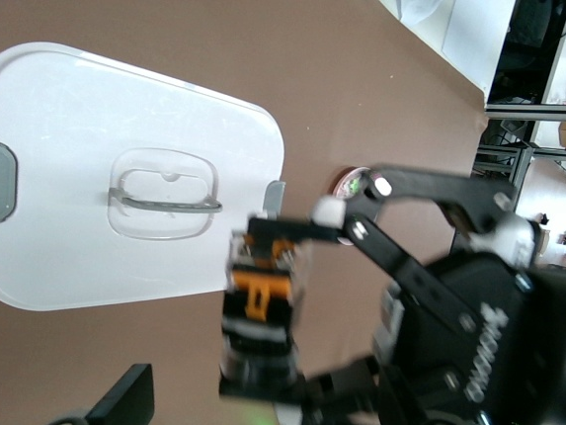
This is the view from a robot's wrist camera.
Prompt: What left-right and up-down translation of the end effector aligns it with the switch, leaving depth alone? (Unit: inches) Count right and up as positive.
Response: -0.1, 1.3

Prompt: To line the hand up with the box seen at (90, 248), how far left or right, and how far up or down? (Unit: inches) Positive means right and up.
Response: -7.2, 1.5

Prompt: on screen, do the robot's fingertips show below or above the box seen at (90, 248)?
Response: Below

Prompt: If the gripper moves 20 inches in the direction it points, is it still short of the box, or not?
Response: No

